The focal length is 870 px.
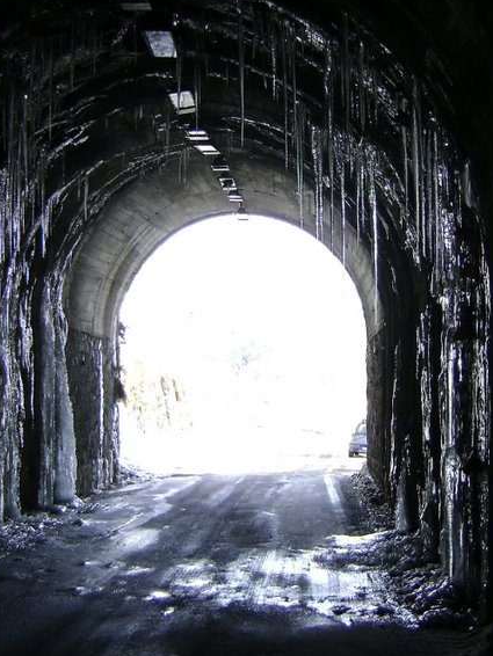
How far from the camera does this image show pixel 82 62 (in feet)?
29.9

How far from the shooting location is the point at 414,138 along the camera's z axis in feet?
25.6

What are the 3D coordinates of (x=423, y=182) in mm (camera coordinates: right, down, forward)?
(1709, -1406, 8433)

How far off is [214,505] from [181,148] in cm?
551

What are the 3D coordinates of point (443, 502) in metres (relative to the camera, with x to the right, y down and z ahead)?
(1.79, 1.58, 8.05)

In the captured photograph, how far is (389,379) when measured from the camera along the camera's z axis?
13801 mm

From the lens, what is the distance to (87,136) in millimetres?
11369

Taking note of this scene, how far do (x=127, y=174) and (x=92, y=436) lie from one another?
496 centimetres

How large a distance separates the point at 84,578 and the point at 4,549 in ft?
6.31

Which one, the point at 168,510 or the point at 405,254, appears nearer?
the point at 405,254

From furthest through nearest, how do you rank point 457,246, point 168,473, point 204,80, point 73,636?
point 168,473
point 204,80
point 457,246
point 73,636

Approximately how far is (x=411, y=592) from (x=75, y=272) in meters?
8.90

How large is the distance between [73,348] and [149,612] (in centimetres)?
855

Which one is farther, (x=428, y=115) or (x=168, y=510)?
(x=168, y=510)

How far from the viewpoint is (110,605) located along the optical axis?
706 cm

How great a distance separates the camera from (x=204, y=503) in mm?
13921

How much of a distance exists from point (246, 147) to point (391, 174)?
3.88 metres

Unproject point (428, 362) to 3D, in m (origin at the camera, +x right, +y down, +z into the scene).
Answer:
(1.94, 0.36, 9.40)

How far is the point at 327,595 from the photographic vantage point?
24.7 ft

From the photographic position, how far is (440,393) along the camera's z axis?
845cm

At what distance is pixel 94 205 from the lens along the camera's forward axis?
13.7 meters

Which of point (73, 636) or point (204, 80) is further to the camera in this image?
point (204, 80)

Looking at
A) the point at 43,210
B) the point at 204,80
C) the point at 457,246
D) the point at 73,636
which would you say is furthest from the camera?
the point at 43,210
